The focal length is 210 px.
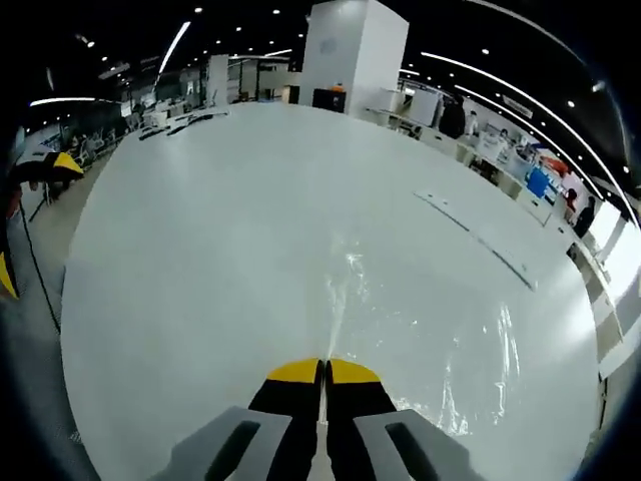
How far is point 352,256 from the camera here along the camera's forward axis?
222mm

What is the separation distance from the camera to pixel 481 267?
0.244 metres

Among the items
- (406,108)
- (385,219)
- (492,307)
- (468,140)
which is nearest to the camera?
(492,307)

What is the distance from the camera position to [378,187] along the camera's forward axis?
0.350 m

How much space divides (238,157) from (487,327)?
1.636 ft

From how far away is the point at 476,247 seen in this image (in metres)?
0.278

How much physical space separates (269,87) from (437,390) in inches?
264.50

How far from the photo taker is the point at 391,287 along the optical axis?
7.84 inches

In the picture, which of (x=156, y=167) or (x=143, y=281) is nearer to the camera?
(x=143, y=281)

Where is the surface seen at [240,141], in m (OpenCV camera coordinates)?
(-0.207, -0.300, 0.459)

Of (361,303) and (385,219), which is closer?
(361,303)

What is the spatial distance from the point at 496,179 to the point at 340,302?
480.7cm

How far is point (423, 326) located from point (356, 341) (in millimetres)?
68

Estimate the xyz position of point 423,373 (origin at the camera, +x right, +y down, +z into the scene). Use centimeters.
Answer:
(8.3, 9.4, 14.0)

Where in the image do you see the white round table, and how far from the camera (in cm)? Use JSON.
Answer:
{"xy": [200, 231], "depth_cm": 21.6}

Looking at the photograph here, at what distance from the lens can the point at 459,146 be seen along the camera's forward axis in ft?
5.253

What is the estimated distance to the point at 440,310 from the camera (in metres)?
0.186

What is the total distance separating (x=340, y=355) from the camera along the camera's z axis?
0.483 ft

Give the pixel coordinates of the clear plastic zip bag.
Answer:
[438, 323]
